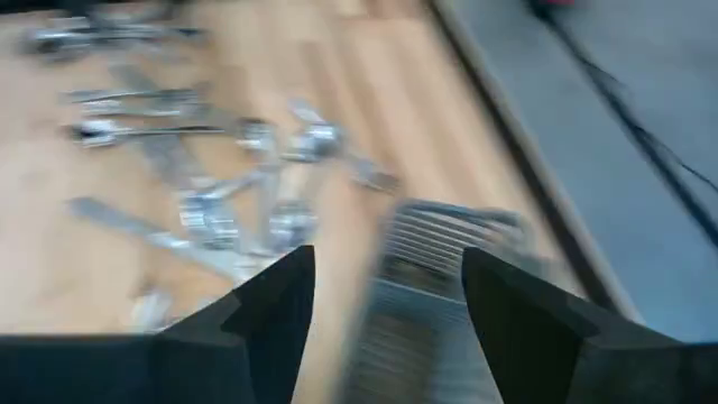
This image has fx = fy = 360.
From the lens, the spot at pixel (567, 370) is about 6.2 centimeters away.
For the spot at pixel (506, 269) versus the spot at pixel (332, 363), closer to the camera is the spot at pixel (506, 269).
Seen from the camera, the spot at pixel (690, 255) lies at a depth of 121.5 centimeters.
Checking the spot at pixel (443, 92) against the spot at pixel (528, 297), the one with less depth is the spot at pixel (528, 297).
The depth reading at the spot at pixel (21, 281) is 36.1 centimeters.
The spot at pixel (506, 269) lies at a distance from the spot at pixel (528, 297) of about 1.5 centimeters.
